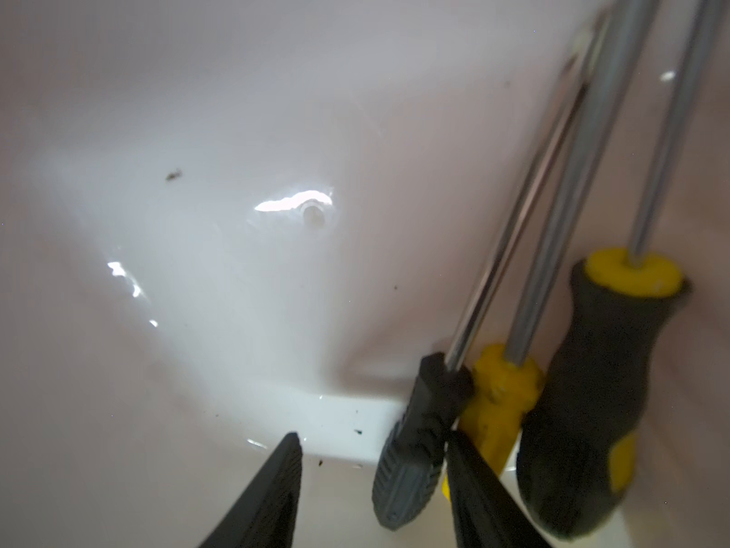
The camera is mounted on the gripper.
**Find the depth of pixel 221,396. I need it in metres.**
That's 0.12 metres.

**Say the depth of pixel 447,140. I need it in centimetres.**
Looks like 7 centimetres.

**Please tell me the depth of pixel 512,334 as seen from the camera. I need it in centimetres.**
The camera is 9 centimetres from pixel 512,334.

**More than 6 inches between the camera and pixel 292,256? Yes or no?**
no

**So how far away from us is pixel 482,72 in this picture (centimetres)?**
Depth: 6 centimetres.

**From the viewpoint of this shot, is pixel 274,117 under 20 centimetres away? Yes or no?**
yes

